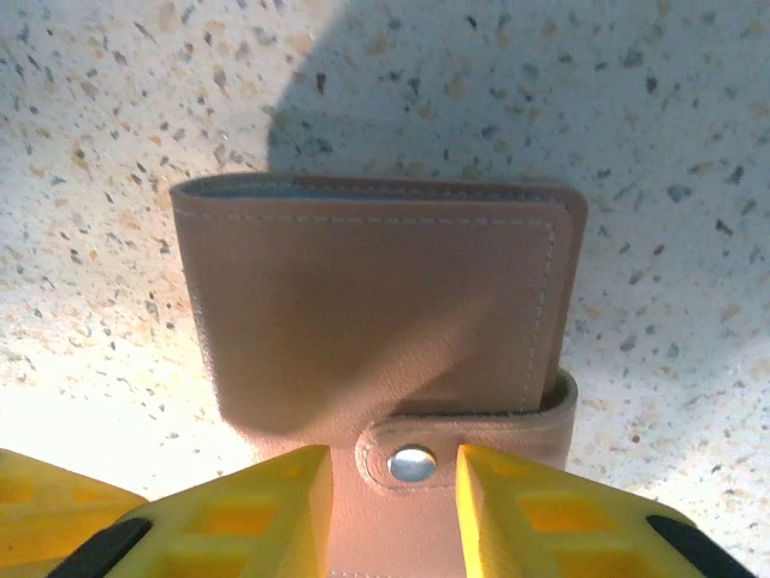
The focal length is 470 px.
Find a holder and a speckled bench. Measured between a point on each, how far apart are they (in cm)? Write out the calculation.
Holder: pixel (373, 301), depth ≈ 8.9 cm
Speckled bench: pixel (108, 108), depth ≈ 9.7 cm
Gap across the image ≈ 6.8 cm
Depth gap = 9.7 - 8.9 = 0.8 cm
Distance = √(gap across the image² + depth gap²) = √(6.8² + 0.8²) = 6.8 cm
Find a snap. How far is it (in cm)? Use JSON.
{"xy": [414, 464], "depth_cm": 10.0}
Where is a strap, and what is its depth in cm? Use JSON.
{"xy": [516, 422], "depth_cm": 9.6}
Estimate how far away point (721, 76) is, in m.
0.081
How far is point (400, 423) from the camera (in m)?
0.097
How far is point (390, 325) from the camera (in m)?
0.090
